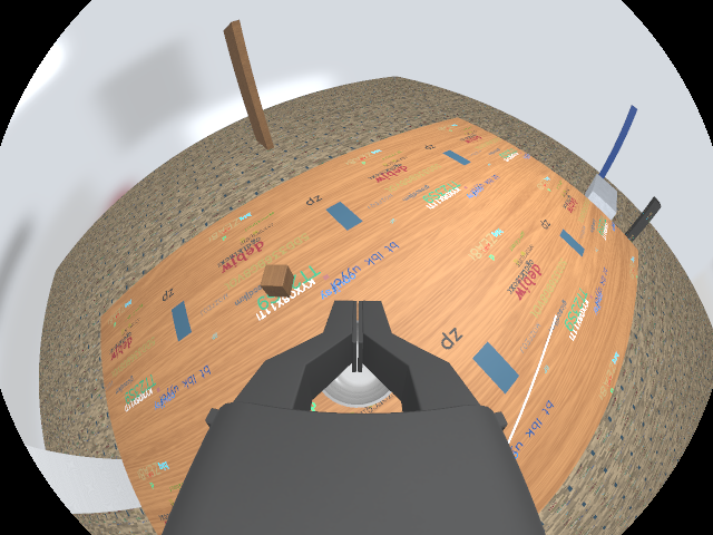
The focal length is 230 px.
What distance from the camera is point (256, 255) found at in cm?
34.2

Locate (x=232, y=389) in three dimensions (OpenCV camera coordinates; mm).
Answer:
(-152, 150, 232)

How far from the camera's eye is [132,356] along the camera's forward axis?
0.249m

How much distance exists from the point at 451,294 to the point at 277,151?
2.616m

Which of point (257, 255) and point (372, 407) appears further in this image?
point (257, 255)

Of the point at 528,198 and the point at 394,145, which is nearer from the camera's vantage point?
the point at 528,198

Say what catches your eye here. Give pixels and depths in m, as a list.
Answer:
- cube [277, 281]: 0.277 m

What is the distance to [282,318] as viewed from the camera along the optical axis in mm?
283

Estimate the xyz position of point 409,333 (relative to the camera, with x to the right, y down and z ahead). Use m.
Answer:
(0.062, 0.078, 0.262)

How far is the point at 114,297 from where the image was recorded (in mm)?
1382

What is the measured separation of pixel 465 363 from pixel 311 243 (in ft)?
0.877

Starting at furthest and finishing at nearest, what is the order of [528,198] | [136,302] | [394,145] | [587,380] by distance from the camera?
[394,145]
[528,198]
[136,302]
[587,380]

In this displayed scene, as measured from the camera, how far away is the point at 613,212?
1.179m

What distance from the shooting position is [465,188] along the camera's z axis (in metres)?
0.399

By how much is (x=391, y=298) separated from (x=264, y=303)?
168 mm

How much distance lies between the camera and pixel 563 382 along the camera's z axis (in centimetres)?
19.6

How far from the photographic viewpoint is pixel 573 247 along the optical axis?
1.013ft

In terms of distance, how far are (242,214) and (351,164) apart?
9.58 inches
